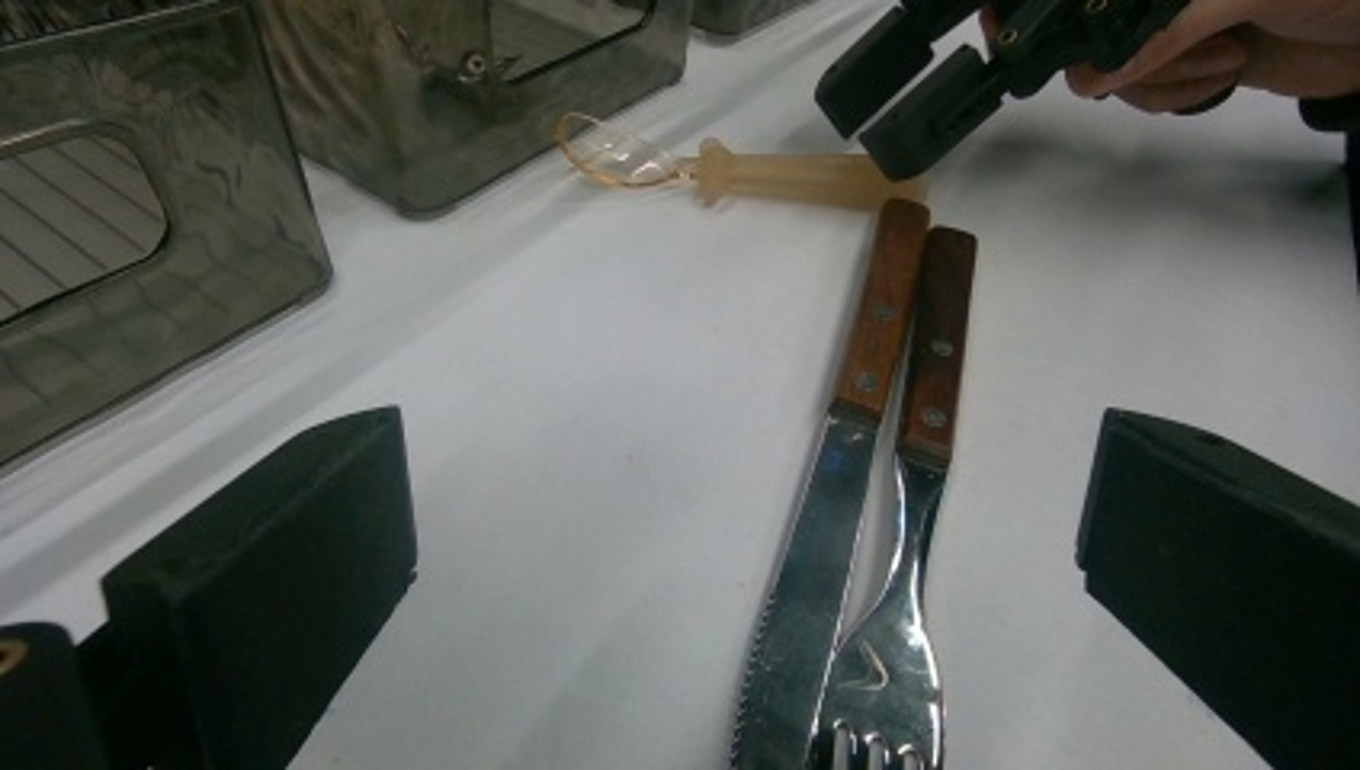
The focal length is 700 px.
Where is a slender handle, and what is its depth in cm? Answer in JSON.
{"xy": [877, 344], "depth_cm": 18.7}
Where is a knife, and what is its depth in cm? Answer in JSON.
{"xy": [800, 617], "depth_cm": 14.0}
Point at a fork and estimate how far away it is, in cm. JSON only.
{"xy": [880, 717], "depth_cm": 13.0}
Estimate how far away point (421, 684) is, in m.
0.129
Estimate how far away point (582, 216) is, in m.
0.228
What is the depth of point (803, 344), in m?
0.200
